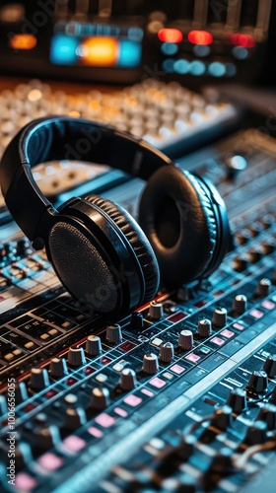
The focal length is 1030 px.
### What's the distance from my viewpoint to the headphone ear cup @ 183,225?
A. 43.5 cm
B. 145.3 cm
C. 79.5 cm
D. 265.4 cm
C.

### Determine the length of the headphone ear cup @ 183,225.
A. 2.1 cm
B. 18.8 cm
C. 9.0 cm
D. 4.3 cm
C.

